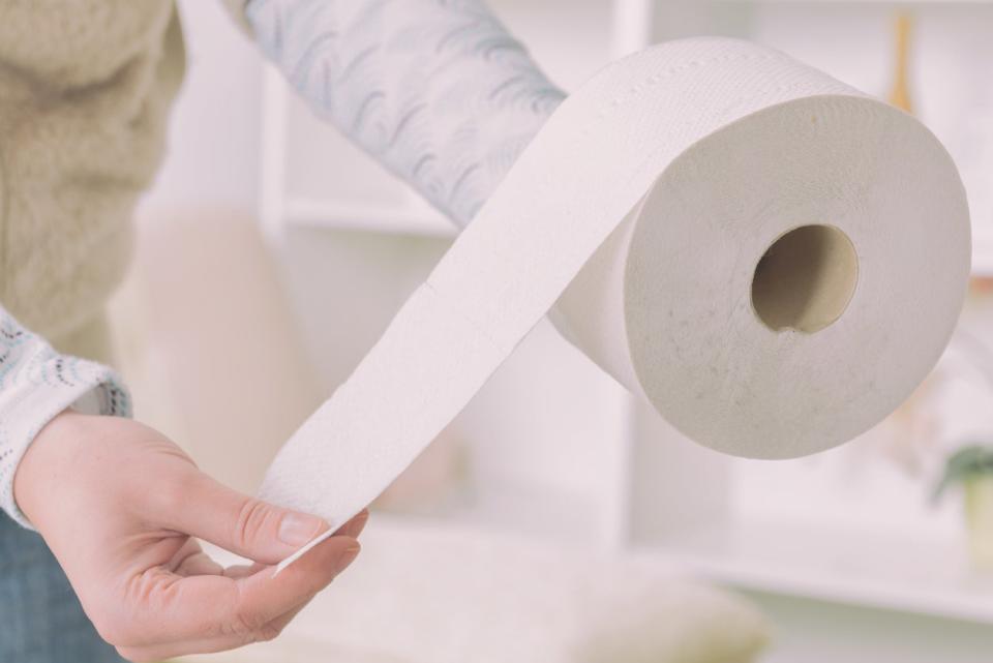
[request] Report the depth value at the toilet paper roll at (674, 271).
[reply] about 78.4 centimeters
